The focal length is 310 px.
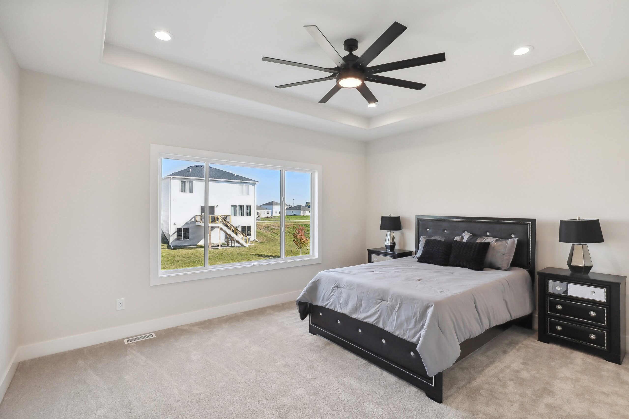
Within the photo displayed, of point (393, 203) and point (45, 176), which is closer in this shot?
point (45, 176)

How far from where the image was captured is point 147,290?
3.34m

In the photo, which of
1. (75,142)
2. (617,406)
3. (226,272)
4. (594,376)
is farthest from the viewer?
(226,272)

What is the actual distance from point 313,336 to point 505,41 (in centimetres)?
325

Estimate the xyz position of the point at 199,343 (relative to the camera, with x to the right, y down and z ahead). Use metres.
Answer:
(-1.14, 1.32, 3.07)

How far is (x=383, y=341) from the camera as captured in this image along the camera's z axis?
8.23 feet

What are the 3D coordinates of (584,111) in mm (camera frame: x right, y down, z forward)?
(2792, -1018, 3211)

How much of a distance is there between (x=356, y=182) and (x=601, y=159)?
3.18m

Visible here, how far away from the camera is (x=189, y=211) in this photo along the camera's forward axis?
3.80m

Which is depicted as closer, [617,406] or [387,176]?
[617,406]

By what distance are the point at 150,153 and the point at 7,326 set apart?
188cm

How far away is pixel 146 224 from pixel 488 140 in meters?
4.20

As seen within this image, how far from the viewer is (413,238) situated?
4852mm

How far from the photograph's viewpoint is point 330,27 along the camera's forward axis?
2424 mm

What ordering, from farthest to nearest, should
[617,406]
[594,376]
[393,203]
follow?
1. [393,203]
2. [594,376]
3. [617,406]

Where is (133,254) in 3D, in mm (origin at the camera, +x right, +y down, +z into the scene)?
(-1896, 476, 3250)

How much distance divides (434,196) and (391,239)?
925mm

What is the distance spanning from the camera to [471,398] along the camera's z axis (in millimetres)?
2162

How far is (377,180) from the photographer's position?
539cm

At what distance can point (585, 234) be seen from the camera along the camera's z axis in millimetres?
2887

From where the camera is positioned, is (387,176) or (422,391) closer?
(422,391)

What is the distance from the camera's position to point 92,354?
2.80m

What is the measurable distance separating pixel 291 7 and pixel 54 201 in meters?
2.68
